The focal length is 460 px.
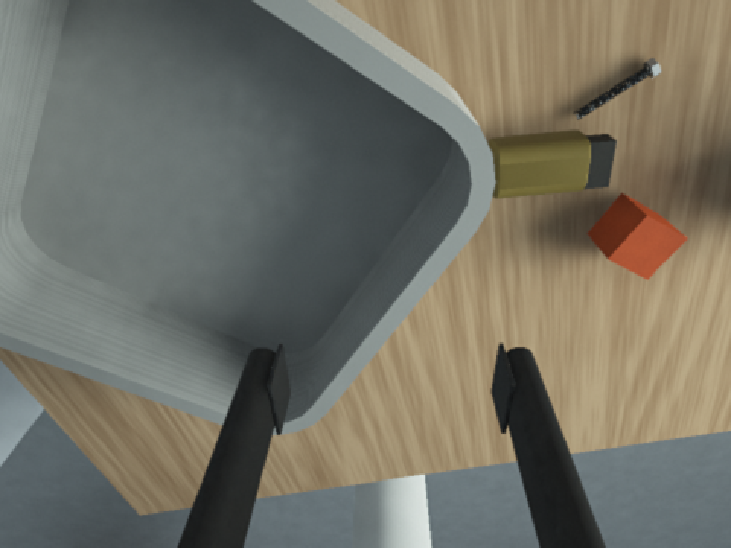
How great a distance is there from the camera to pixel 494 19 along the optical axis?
162 millimetres

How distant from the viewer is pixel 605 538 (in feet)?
5.555

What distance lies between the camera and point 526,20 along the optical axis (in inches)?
6.38

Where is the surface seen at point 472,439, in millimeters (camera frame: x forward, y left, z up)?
(287, -68, -104)

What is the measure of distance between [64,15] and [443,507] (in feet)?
5.655

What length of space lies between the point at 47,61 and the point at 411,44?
0.418 feet

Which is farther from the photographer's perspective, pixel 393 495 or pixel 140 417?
pixel 393 495

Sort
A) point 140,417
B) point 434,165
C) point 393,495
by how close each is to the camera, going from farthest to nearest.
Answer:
point 393,495
point 140,417
point 434,165

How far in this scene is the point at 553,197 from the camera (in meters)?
0.198

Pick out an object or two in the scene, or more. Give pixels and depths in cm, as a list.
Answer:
- tray [188,189]: 19.8 cm
- bolt [631,81]: 16.8 cm
- plug [552,163]: 17.0 cm
- block [635,236]: 18.2 cm

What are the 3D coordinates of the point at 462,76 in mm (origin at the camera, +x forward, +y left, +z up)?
(173, -37, 74)

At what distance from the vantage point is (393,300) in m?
0.172

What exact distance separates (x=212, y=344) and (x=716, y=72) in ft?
0.797

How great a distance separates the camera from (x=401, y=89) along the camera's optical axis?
0.427 feet

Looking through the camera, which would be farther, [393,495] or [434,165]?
[393,495]

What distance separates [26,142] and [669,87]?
0.245 m

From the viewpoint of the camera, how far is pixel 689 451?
1410 mm

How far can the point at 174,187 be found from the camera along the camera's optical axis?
19.7 centimetres
